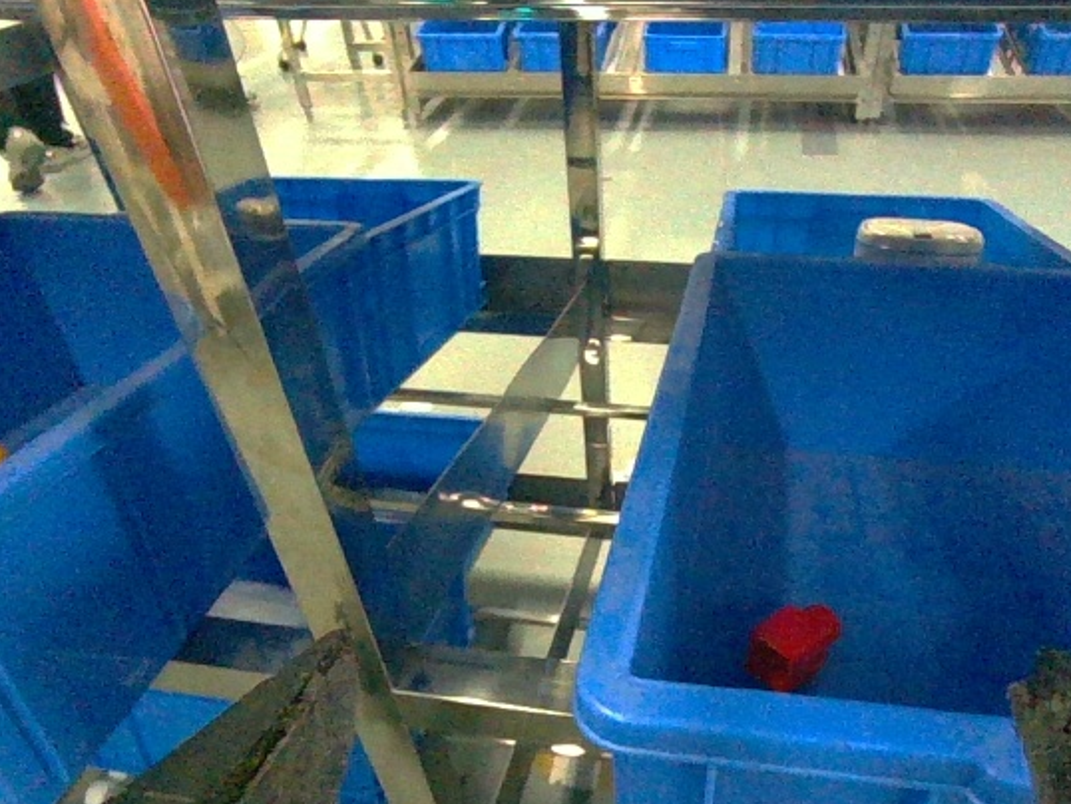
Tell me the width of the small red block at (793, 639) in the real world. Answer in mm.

About 60 mm

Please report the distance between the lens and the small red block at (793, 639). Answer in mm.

About 456 mm

